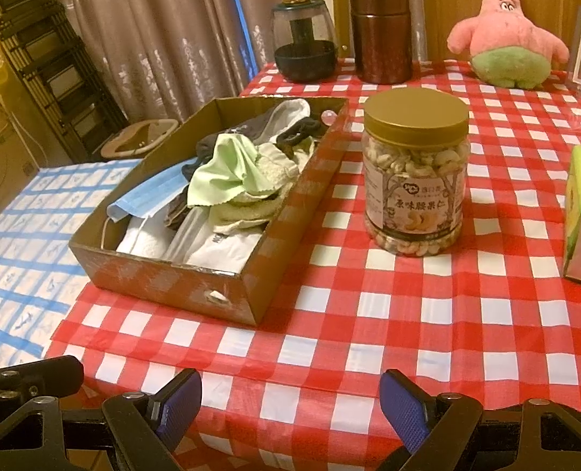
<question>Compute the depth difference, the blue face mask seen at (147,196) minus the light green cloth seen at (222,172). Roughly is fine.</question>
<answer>Depth difference is 59 mm.</answer>
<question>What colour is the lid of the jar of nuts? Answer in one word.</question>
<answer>Gold</answer>
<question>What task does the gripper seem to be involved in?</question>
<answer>Tidying items on a table</answer>
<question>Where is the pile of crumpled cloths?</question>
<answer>The pile of crumpled cloths is in the open brown box on the table.</answer>
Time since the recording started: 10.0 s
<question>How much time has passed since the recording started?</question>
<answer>10.0 s have passed since the recording started.</answer>
